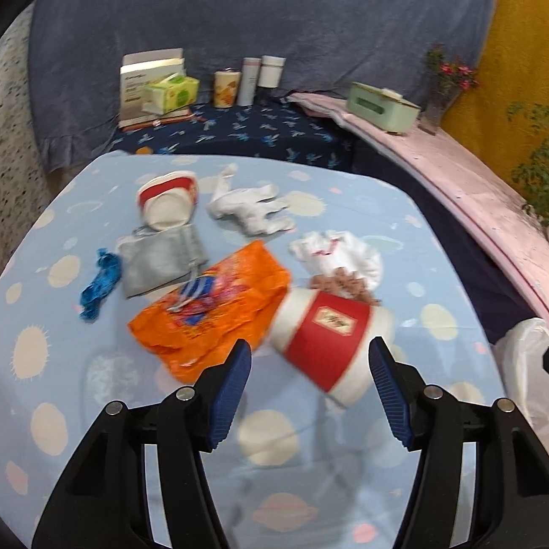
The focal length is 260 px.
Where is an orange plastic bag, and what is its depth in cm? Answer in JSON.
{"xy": [193, 327], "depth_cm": 18.9}
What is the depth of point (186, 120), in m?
0.58
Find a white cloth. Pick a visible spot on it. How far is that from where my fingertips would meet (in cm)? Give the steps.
Where the fingertips would meet: pixel (307, 342), depth ≈ 13.1 cm
White cloth: pixel (324, 252), depth ≈ 27.2 cm
Ahead = object depth − fingertip depth = 27.2 − 13.1 = 14.1 cm
Right of the fingertips ≈ 1.8 cm
Down from the fingertips ≈ -5.7 cm
Total distance = √(ahead² + right² + down²) = √(14.1² + 1.8² + (-5.7)²) = 15.3 cm
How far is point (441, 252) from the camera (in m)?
0.38
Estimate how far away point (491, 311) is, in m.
0.57
